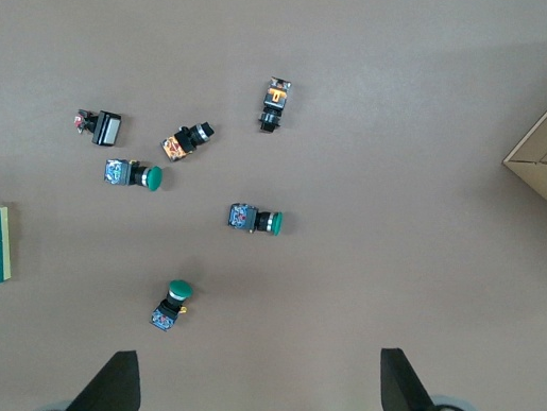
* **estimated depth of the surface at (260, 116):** 0.625 m
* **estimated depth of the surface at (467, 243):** 0.634 m
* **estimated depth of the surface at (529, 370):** 0.656 m
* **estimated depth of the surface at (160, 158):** 0.645 m
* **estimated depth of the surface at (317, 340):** 0.672 m
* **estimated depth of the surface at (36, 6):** 0.624 m
